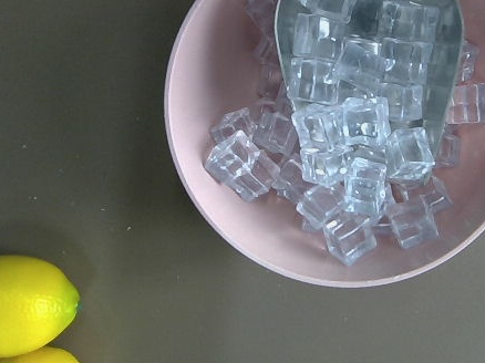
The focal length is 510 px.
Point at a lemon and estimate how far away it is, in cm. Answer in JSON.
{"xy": [18, 300], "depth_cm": 33.8}
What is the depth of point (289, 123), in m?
0.32
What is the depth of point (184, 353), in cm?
39.9
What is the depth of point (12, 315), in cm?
33.5
